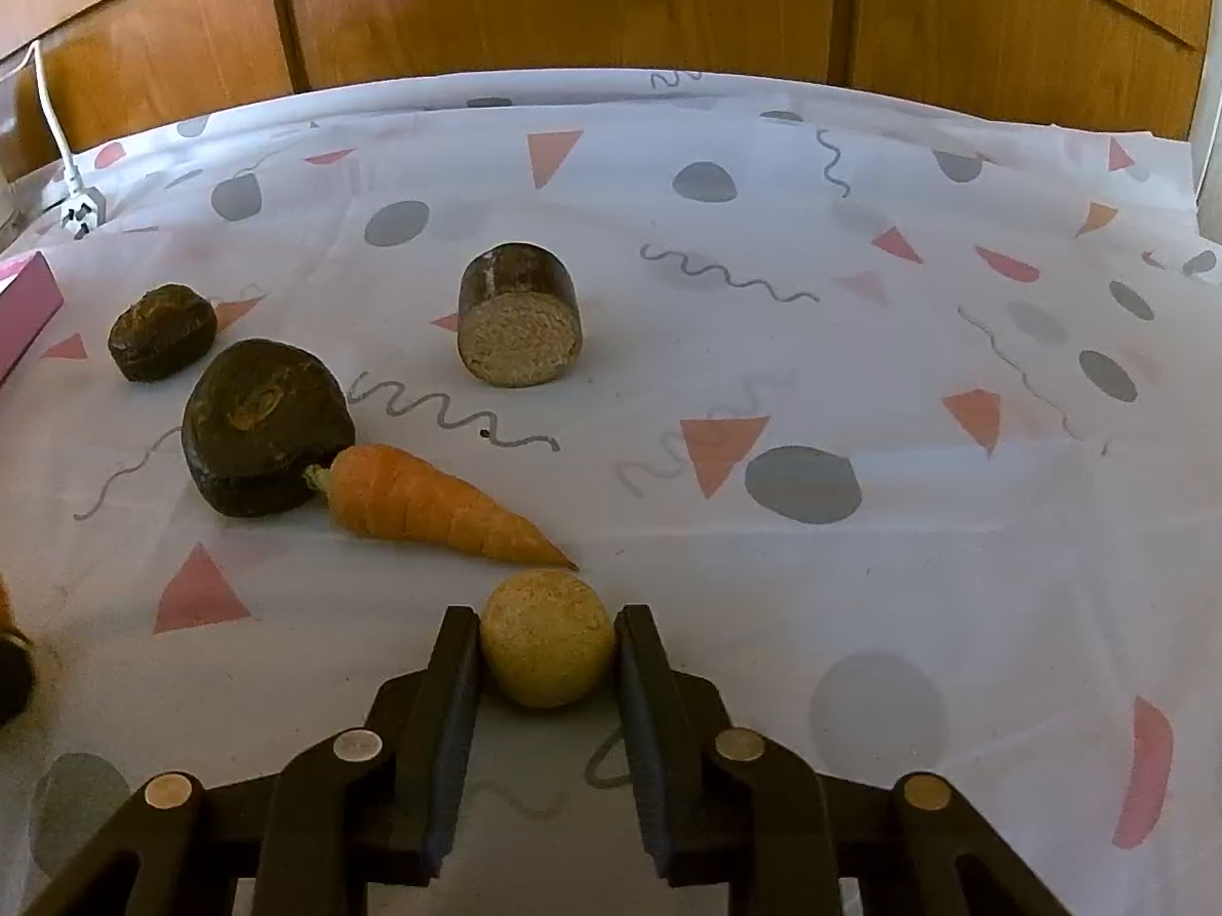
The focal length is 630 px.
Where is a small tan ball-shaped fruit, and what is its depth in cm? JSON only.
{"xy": [545, 628], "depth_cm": 10.6}
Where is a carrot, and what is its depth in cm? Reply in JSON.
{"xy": [380, 488], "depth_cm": 13.5}
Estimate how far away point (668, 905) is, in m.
0.084
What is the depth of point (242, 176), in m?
0.276
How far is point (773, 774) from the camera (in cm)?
7.1
